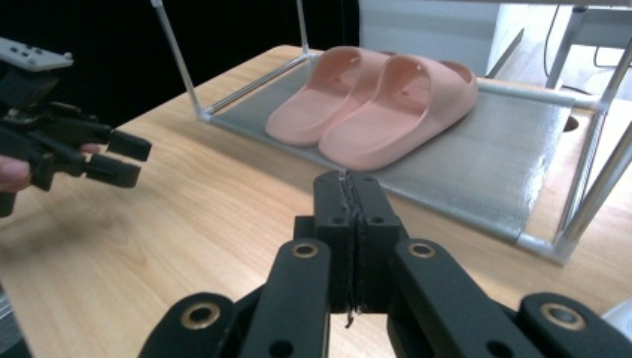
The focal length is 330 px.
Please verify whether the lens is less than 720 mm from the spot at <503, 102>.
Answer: Yes.
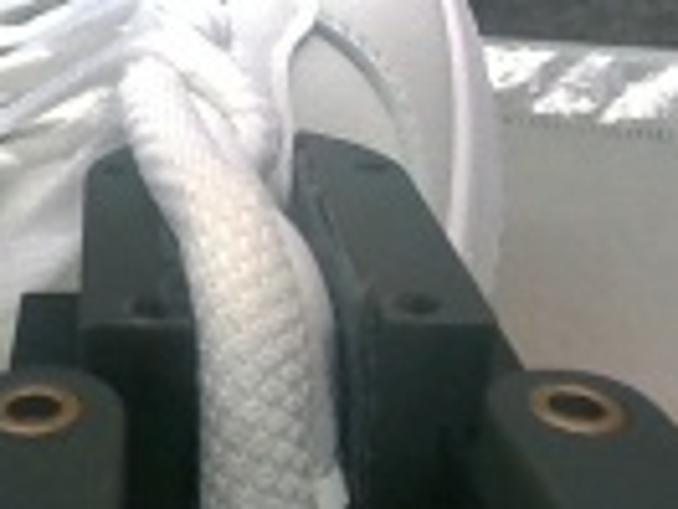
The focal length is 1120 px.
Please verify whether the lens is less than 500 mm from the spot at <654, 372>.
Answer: Yes.
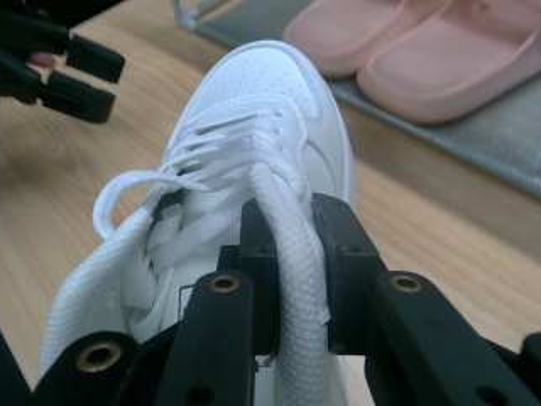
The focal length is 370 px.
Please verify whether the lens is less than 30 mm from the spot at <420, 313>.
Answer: No.
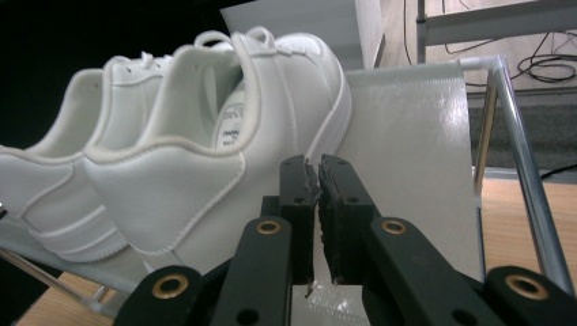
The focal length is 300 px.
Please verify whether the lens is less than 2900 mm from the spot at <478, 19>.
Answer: Yes.
